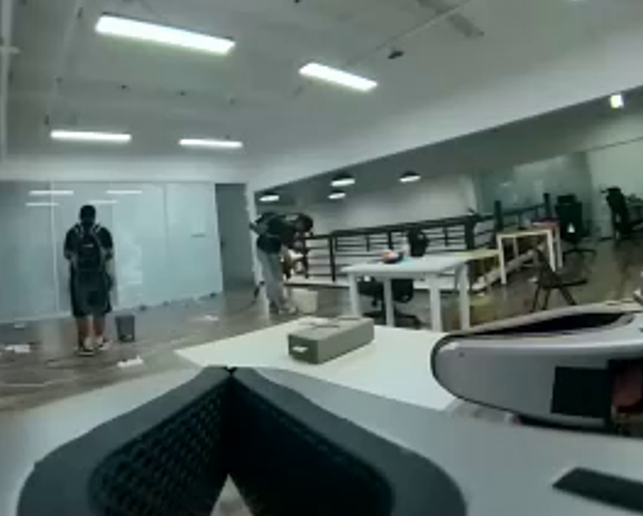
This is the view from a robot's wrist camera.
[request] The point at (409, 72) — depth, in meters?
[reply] 5.094 m.
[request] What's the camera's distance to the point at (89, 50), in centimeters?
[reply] 344.4 cm.
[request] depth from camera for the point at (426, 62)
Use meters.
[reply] 4.926 m.
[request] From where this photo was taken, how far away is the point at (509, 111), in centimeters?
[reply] 442.1 cm.
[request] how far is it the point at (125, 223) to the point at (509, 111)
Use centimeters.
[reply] 601.2 cm.
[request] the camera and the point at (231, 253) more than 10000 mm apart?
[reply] No.
